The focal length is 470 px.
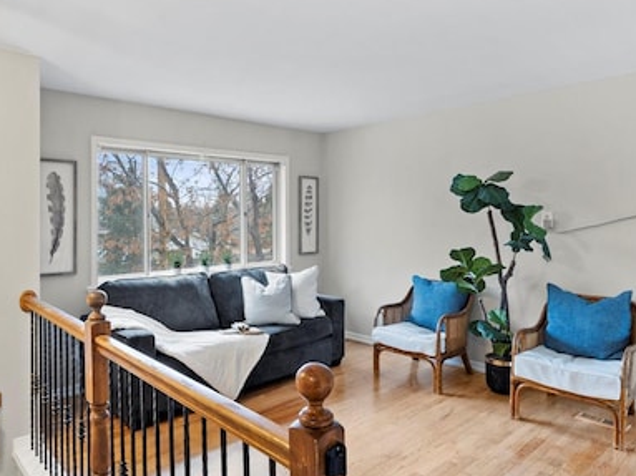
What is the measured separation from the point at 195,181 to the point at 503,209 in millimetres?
2842

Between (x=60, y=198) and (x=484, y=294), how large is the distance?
3.76m

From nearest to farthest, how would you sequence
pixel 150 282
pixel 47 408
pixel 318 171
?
pixel 47 408, pixel 150 282, pixel 318 171

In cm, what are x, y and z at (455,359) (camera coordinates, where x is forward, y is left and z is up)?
(467, -132, -118)

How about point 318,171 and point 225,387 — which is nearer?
point 225,387

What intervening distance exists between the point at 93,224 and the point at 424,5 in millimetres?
2971

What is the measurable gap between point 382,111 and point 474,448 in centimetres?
309

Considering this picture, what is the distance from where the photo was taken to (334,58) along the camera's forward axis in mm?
3117

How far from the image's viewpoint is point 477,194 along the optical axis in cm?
383

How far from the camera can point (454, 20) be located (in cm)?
260

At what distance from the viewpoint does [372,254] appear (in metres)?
5.37

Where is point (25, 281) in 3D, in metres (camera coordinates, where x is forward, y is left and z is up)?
(2.77, 1.80, -0.27)

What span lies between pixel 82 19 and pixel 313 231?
3.69 m

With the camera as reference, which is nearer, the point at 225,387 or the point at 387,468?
the point at 387,468

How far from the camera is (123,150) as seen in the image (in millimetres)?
4116

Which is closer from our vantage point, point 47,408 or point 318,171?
point 47,408

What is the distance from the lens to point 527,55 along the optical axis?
3210mm

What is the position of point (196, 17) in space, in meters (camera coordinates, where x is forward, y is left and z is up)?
(2.42, 0.63, 1.14)

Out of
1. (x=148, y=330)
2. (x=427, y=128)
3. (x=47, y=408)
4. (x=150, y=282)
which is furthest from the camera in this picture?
(x=427, y=128)

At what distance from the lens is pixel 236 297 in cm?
445

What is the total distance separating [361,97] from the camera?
4097 mm

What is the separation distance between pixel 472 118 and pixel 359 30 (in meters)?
2.20

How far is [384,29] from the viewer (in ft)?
8.74
